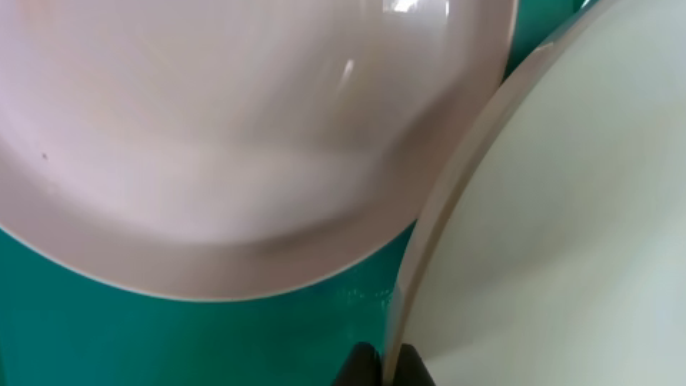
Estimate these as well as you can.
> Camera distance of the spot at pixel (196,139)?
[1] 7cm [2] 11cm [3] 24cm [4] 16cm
4
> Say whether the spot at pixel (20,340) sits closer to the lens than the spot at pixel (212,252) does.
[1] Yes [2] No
2
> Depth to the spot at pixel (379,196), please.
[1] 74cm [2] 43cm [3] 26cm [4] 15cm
4
